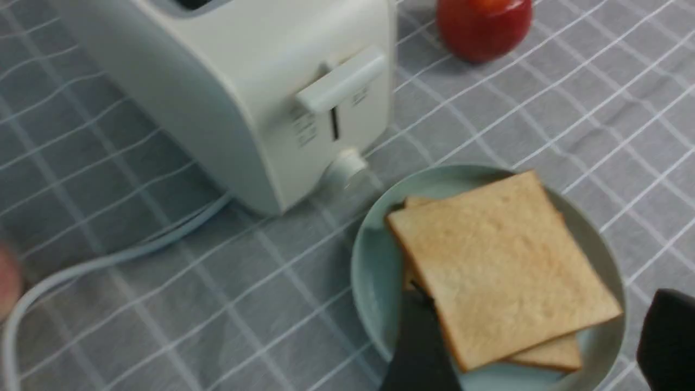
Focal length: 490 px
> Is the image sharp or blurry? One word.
Blurry
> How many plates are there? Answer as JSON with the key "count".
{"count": 1}
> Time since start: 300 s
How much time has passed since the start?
300 s have passed since the start.
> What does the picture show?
A white toaster stands on a checked grey cloth beside a plate of toast, with a red, apple-like object at the top and dark gripper tips at the bottom.
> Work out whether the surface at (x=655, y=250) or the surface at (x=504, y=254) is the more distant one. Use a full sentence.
Between the surface at (x=504, y=254) and the surface at (x=655, y=250), the one that lies farther from the camera is the surface at (x=655, y=250).
